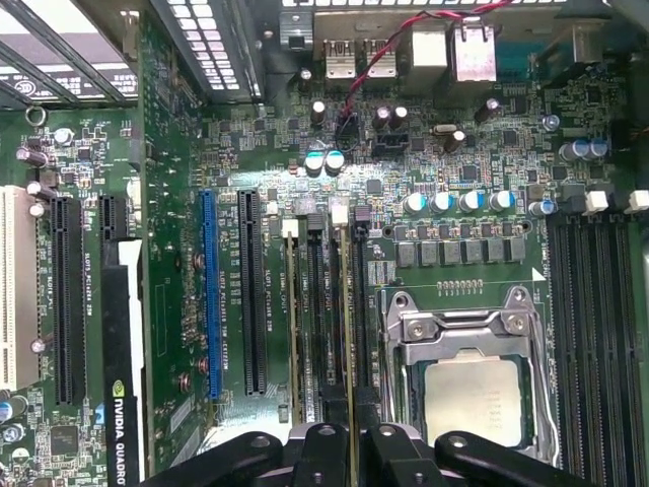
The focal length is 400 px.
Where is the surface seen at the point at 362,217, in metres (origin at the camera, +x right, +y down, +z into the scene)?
(0.017, -0.013, 0.168)

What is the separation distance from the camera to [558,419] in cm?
18.5

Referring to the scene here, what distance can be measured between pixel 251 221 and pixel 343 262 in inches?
1.73

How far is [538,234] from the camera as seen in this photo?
190 millimetres

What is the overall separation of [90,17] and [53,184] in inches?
3.56

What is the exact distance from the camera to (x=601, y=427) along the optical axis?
0.185m

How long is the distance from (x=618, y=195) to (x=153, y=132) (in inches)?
7.45

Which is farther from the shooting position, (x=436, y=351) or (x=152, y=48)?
(x=436, y=351)

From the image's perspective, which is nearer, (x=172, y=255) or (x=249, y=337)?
(x=172, y=255)

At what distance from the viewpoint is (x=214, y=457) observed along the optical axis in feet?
0.310

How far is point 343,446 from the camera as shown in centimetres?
10.2

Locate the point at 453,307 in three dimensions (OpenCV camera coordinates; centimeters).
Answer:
(6.1, 2.7, 18.7)

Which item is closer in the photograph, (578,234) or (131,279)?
(131,279)

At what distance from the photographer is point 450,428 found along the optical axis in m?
0.178

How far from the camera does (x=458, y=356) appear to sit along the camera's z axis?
0.592 ft

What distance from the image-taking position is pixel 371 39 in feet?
0.566

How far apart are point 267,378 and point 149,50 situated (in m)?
0.136

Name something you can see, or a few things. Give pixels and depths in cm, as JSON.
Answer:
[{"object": "socket", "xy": [465, 341], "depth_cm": 18.1}, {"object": "black-shrouded card", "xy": [121, 385], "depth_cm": 11.3}]
